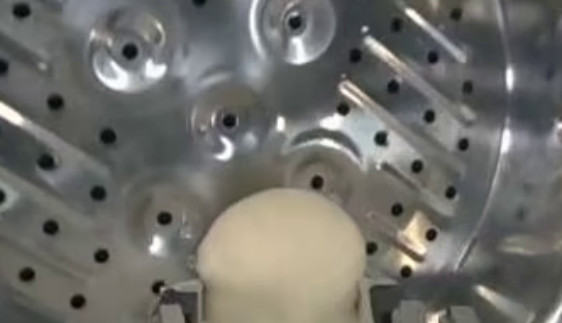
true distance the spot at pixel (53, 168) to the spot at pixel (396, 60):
16.1 cm
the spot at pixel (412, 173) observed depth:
27.5 cm
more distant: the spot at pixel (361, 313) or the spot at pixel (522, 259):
the spot at pixel (522, 259)
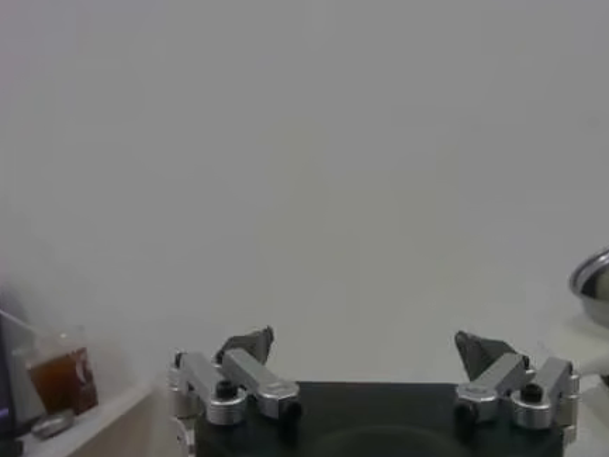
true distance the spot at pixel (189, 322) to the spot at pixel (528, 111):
60.7 cm
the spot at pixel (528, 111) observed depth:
63.3 cm
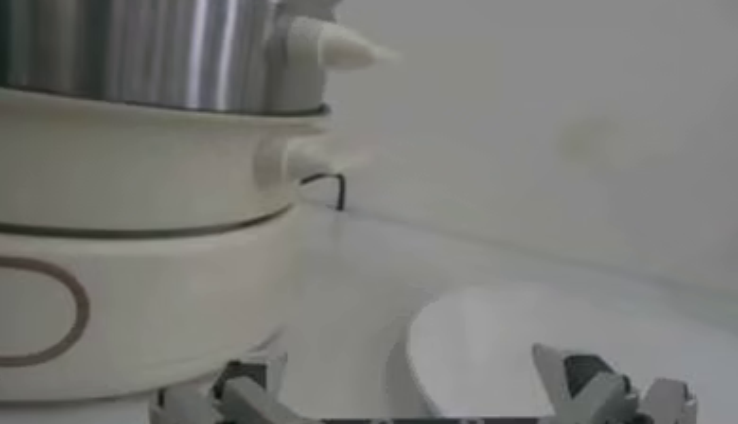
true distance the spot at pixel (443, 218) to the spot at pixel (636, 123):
23.7 cm
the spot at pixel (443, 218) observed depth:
73.1 cm
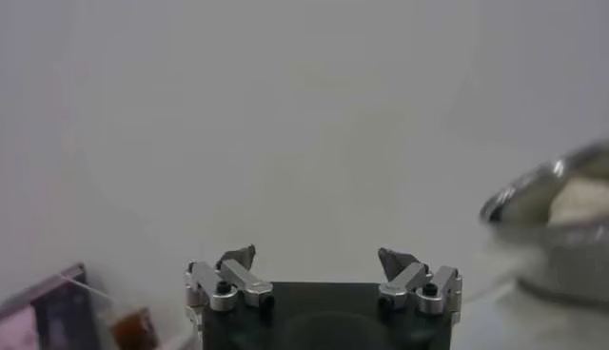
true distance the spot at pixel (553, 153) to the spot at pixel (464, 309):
35.8 cm
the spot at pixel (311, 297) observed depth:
16.0 cm
